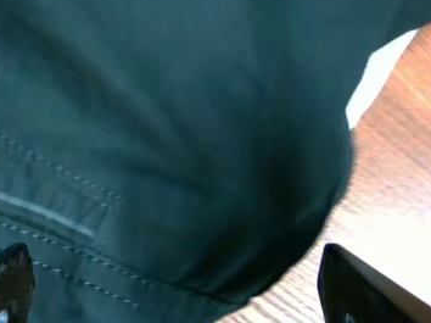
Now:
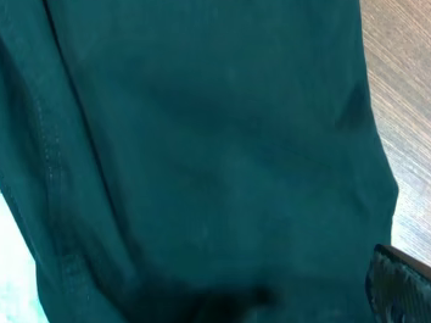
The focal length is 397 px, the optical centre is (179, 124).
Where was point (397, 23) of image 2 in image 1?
out of view
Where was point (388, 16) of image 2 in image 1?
out of view
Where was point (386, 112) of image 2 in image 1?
out of view
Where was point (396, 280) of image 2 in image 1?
on the gripper
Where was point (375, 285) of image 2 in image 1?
on the gripper
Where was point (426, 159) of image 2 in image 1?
out of view
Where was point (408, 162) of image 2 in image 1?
out of view
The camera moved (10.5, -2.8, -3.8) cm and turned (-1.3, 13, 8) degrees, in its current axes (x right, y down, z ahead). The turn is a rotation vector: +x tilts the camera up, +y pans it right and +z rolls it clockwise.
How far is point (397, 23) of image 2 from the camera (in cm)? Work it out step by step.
In image 1: out of view, so can't triangulate
Depth by eye ≈ 35.3 cm
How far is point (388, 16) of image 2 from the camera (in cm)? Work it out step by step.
In image 1: out of view, so can't triangulate
Depth by eye ≈ 34.9 cm
